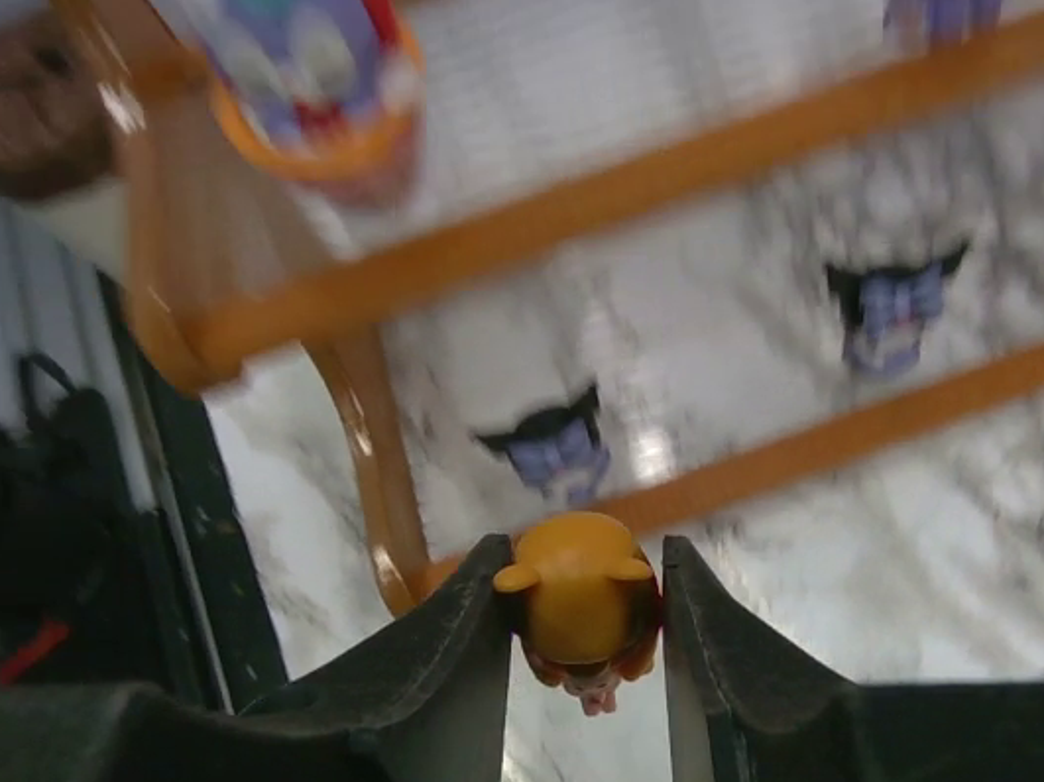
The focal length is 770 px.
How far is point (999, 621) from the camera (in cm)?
30.0
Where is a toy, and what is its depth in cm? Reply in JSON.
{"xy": [582, 586], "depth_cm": 12.4}
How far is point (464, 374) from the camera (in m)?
0.39
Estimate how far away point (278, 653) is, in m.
0.34
